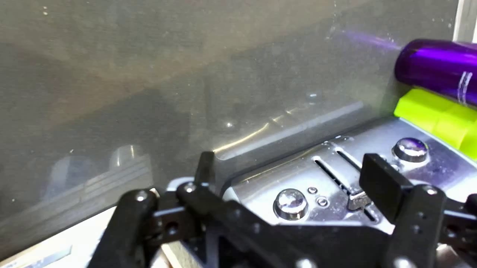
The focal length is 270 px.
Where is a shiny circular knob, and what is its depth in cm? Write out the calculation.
Position in the image: (290, 205)
Edge pixels: (276, 197), (306, 212)
Apparent size = √((306 - 276)² + (212 - 197)²) = 34 px
Actual size ≈ 3.7 cm
Depth = focal length · actual size / apparent size = 270 · 3.7 / 34 = 29.4 cm
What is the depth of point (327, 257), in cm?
8.1
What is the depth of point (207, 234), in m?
0.097
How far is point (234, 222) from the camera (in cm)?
8.7
